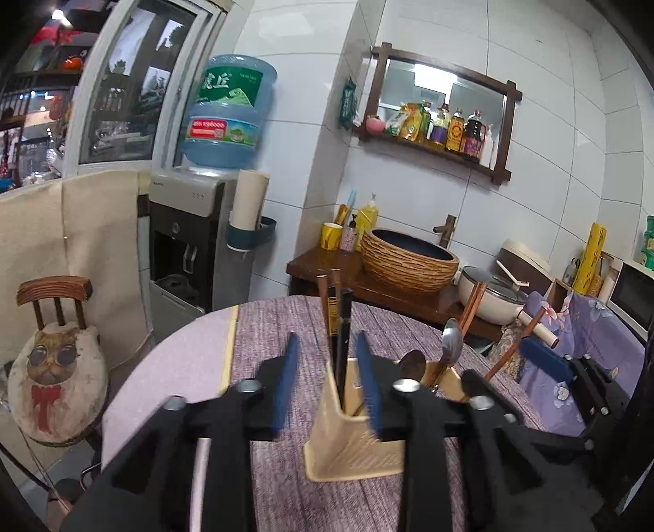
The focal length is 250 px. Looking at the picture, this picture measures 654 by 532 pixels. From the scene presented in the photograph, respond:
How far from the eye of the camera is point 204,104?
1.800 ft

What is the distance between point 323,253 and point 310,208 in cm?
19.9

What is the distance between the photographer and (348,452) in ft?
0.616

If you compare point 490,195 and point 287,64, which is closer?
point 287,64

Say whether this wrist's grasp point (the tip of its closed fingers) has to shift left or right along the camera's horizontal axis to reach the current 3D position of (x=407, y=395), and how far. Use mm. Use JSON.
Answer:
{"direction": "right", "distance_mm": 27}

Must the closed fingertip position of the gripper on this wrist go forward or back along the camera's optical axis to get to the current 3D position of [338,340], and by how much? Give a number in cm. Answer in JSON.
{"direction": "forward", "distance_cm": 6.2}

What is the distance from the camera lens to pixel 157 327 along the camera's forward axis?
0.841 meters

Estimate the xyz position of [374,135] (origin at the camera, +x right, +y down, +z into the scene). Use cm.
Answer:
(20.8, -61.3, 97.3)

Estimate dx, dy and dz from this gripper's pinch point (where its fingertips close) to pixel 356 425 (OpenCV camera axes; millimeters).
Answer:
(22, 79, 33)

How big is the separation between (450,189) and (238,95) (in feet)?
3.108

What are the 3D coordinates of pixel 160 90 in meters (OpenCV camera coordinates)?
(-0.606, -0.670, 0.567)

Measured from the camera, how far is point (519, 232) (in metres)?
0.952

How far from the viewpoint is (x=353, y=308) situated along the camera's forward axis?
635 mm

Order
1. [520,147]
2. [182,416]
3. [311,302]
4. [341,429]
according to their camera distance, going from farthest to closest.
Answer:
[520,147], [311,302], [341,429], [182,416]

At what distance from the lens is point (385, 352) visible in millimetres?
489

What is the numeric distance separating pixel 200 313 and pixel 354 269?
56.0 cm

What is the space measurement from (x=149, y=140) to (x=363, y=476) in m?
1.070

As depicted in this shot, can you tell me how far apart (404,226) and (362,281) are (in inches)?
18.08

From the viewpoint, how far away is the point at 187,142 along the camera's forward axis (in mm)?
610

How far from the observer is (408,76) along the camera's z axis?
87.9 centimetres

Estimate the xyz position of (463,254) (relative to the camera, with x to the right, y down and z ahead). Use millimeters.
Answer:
(651, -98, 1075)

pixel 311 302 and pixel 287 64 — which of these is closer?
pixel 311 302

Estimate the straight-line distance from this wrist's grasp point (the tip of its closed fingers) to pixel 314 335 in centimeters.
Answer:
37.4

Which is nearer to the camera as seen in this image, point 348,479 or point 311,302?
point 348,479

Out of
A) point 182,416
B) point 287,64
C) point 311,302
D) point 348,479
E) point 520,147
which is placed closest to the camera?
point 182,416

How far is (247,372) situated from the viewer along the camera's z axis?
36.0cm

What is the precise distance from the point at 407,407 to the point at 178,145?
1033mm
